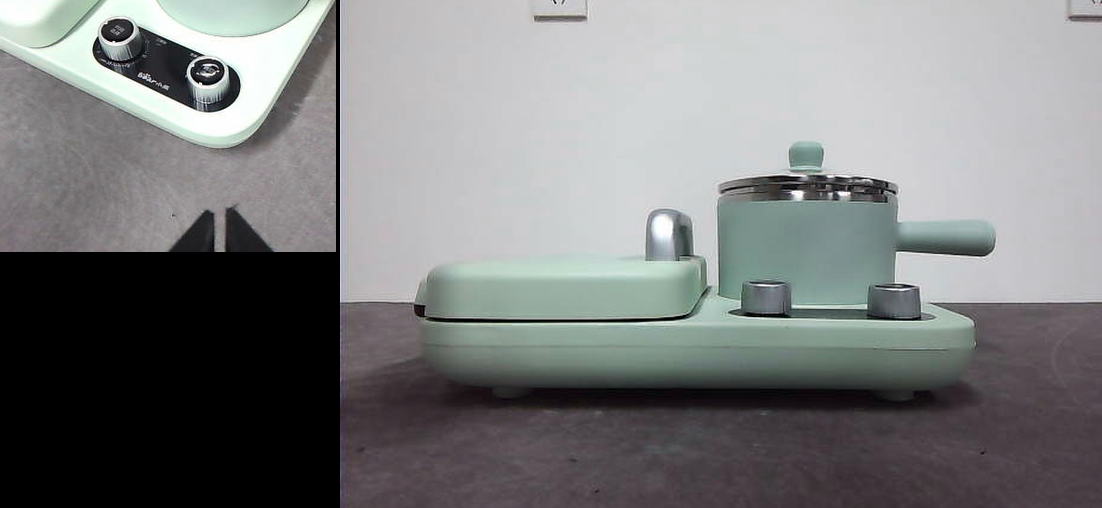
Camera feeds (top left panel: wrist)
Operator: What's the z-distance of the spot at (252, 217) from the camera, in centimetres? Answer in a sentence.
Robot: Along the camera's viewing axis, the spot at (252, 217) is 33.3 centimetres out.
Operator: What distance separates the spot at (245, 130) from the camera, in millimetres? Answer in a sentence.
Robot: The spot at (245, 130) has a depth from the camera of 318 millimetres.
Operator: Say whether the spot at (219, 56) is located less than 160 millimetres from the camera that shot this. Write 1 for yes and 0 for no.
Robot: 0
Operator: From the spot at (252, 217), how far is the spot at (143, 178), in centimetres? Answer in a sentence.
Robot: As the crow flies, the spot at (252, 217) to the spot at (143, 178) is 9.7 centimetres.
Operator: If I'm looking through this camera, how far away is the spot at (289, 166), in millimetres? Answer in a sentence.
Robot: Measured from the camera, the spot at (289, 166) is 351 millimetres away.
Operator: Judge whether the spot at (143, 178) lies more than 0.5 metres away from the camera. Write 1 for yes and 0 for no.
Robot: 0
